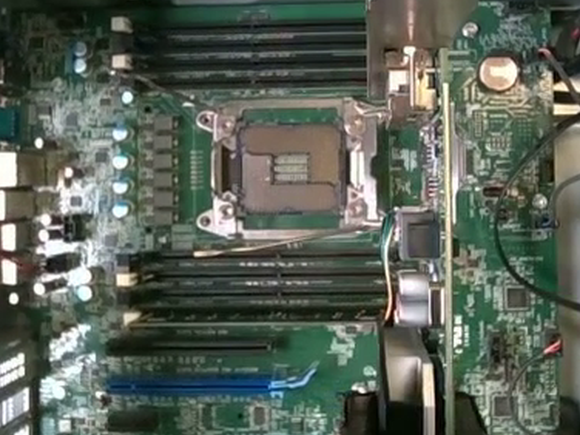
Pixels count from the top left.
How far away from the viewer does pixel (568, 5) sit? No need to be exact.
approximately 31 centimeters
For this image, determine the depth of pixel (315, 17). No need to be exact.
approximately 33 centimeters
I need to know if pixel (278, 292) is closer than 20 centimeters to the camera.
no
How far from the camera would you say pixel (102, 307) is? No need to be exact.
approximately 35 centimeters
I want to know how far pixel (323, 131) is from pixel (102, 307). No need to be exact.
approximately 16 centimeters
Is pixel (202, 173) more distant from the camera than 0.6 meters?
no
